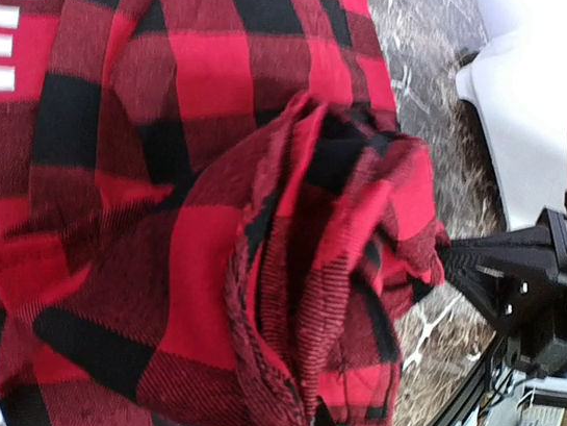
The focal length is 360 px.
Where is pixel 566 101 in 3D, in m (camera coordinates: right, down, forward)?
(0.290, -0.116, 0.274)

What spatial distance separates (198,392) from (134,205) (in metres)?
0.076

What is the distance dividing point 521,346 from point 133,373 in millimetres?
212

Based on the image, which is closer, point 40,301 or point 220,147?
point 40,301

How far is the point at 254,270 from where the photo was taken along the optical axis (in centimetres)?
8.3

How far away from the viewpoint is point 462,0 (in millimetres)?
456

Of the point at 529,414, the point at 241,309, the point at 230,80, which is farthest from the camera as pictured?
the point at 529,414

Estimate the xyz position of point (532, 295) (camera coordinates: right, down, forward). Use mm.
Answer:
(147, 48, 171)

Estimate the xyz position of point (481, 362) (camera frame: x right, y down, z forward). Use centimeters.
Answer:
(27.0, 20.3, 40.6)

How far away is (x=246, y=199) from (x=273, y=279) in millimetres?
23

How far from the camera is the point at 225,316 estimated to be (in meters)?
0.080

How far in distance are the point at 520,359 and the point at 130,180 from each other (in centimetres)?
22.9

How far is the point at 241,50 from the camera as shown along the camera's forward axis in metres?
0.152

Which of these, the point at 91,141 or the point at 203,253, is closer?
the point at 203,253

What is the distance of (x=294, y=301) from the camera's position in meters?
0.085

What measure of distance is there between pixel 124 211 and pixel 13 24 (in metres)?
0.093

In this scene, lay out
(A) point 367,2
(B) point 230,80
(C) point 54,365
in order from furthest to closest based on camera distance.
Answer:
(A) point 367,2 > (B) point 230,80 > (C) point 54,365

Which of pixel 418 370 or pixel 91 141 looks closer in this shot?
pixel 91 141

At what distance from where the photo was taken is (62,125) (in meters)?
0.113

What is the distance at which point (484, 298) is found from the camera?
202mm

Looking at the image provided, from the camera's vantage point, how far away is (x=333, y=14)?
212 mm

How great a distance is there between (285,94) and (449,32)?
35.3 cm

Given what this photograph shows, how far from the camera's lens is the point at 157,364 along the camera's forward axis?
0.079m
